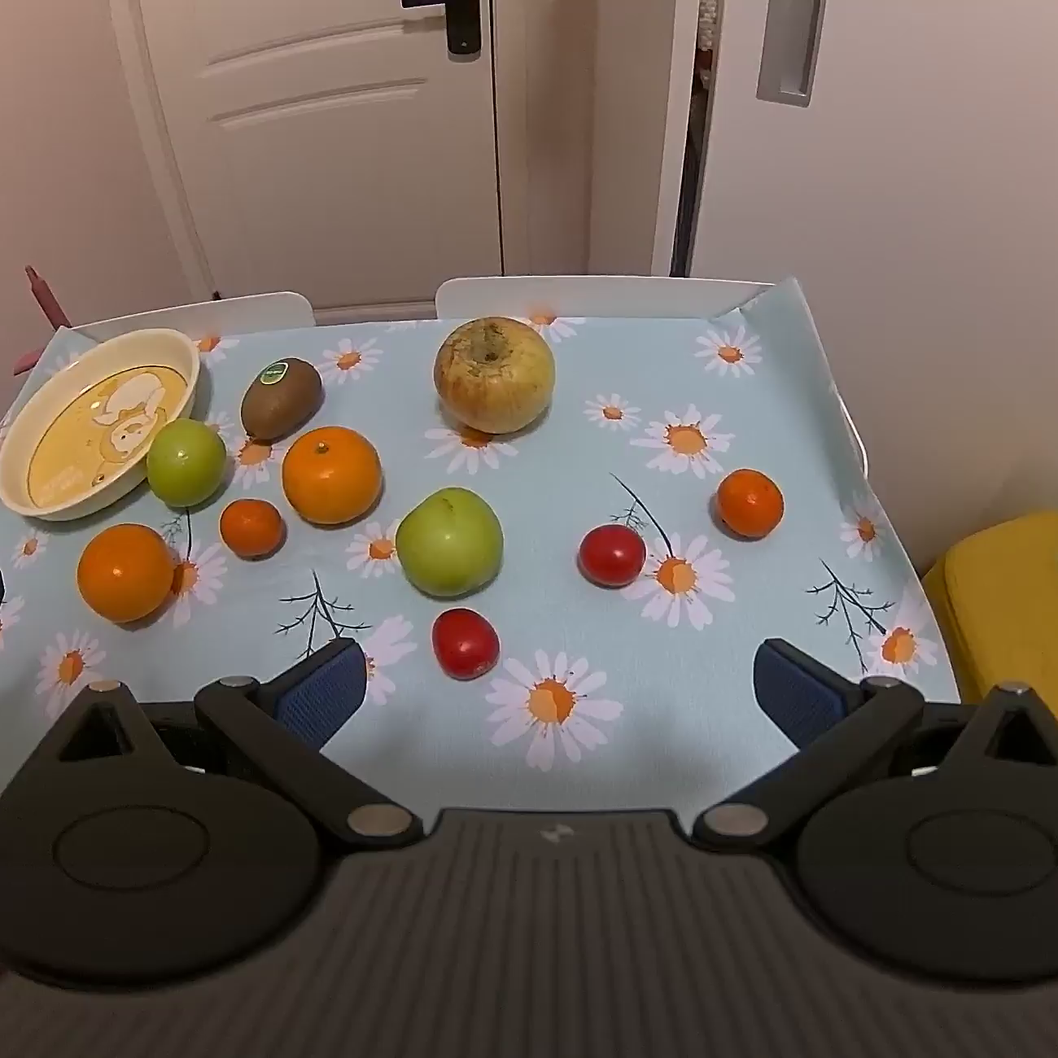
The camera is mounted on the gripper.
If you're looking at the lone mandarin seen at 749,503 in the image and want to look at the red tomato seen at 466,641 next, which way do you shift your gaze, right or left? left
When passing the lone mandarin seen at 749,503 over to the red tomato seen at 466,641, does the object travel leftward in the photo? yes
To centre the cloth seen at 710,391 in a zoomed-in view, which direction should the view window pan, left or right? right
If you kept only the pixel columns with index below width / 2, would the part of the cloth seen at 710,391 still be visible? no
